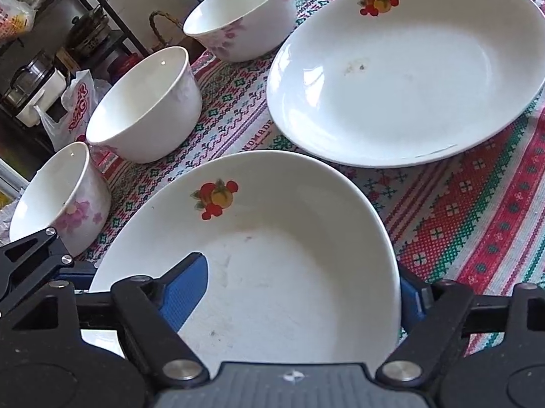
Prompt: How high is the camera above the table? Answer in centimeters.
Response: approximately 16 cm

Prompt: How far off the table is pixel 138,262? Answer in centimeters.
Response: approximately 3 cm

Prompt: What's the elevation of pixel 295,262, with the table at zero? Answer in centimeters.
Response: approximately 2 cm

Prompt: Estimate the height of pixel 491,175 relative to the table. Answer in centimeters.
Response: approximately 0 cm

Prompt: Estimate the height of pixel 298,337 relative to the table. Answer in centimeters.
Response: approximately 2 cm

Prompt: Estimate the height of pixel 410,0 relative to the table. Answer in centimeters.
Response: approximately 2 cm

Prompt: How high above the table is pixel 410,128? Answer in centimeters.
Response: approximately 0 cm

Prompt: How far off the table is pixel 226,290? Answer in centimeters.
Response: approximately 2 cm

